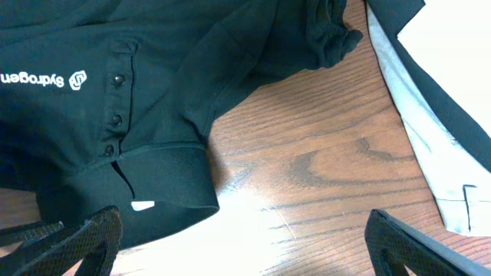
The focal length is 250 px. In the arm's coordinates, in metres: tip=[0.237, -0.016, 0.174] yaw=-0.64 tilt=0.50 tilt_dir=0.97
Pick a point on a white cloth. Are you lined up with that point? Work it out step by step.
White cloth: pixel (457, 177)
Going straight down, the gripper lands at: (247, 180)
Gap right in the image ≈ 0.218 m
Gap up in the image ≈ 0.007 m
Image right, in the arm's axes = (cos(yaw), sin(yaw)) = (cos(-0.64), sin(-0.64)) = (0.802, -0.597)
Image up, in the arm's axes = (-sin(yaw), cos(yaw)) = (0.597, 0.802)
Move = gap right · image right + gap up · image up = 0.218 · (0.802, -0.597) + 0.007 · (0.597, 0.802) = (0.179, -0.125) m
Goal = tip + move = (0.237, -0.016) + (0.179, -0.125) = (0.416, -0.141) m
Length of the move = √(0.179² + (-0.125)²) = 0.218 m
Lined up (within 0.02 m)? 0.218 ≥ 0.02, so no
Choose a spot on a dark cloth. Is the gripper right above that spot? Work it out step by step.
Dark cloth: pixel (157, 62)
Going straight down, the gripper lands at: (247, 180)
Gap right in the image ≈ -0.104 m
Gap up in the image ≈ 0.133 m
Image right, in the arm's axes = (cos(yaw), sin(yaw)) = (cos(-0.64), sin(-0.64)) = (0.802, -0.597)
Image up, in the arm's axes = (-sin(yaw), cos(yaw)) = (0.597, 0.802)
Move = gap right · image right + gap up · image up = -0.104 · (0.802, -0.597) + 0.133 · (0.597, 0.802) = (-0.004, 0.169) m
Goal = tip + move = (0.237, -0.016) + (-0.004, 0.169) = (0.233, 0.153) m
Length of the move = √((-0.004)² + 0.169²) = 0.169 m
Lined up (within 0.02 m)? 0.169 ≥ 0.02, so no
